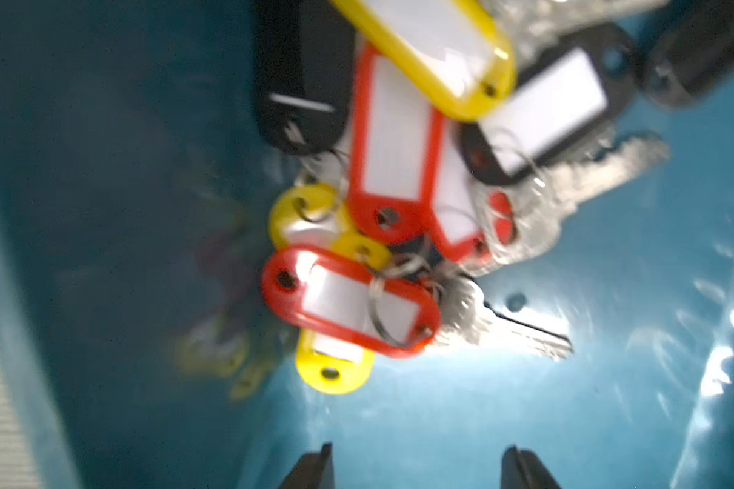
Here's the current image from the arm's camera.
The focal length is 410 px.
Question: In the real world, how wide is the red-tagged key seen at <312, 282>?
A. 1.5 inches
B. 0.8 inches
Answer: B

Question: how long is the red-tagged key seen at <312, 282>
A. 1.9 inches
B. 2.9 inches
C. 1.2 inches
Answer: A

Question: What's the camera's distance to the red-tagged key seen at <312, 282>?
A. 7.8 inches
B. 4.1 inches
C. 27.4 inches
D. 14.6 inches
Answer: B

